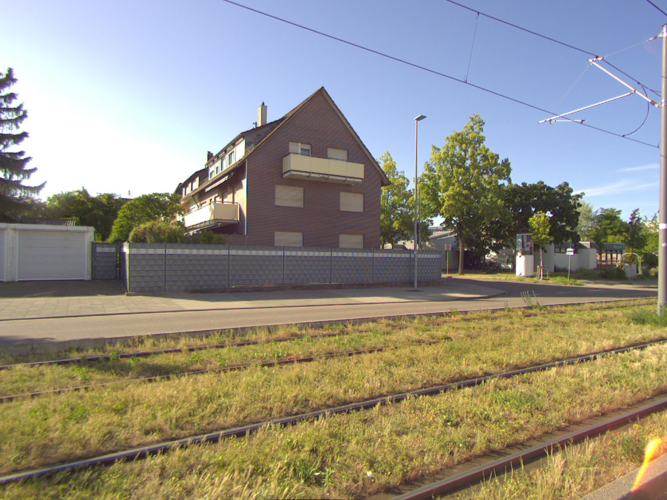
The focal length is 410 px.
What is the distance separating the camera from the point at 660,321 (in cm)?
1011

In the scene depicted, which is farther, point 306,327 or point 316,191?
point 316,191

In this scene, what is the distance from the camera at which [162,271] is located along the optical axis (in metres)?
15.5

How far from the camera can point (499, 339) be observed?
7.55 metres

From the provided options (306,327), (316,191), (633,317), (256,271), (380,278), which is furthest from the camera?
(316,191)

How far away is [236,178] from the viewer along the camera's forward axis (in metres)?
25.6

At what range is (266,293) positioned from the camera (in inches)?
632

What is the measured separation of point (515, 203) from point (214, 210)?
28.9m

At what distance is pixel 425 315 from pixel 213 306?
244 inches

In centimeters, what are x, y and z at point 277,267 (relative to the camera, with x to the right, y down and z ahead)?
(-250, 75, 1807)

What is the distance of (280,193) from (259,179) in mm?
1599

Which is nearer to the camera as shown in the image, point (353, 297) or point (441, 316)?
point (441, 316)

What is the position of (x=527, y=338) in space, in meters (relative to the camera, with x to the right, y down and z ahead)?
(3.56, 1.57, 7.72)

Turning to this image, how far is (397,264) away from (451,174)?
836 inches

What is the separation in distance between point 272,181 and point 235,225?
356 cm

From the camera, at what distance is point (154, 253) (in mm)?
15247

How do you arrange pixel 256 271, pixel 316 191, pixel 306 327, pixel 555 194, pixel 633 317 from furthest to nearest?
pixel 555 194 → pixel 316 191 → pixel 256 271 → pixel 633 317 → pixel 306 327

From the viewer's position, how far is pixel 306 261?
18.9 metres

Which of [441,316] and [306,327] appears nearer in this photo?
[306,327]

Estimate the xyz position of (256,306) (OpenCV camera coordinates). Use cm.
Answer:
(-244, 172, 1288)

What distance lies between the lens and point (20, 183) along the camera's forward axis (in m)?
30.4

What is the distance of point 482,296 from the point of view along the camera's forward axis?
61.4 feet

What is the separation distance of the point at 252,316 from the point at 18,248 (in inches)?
494
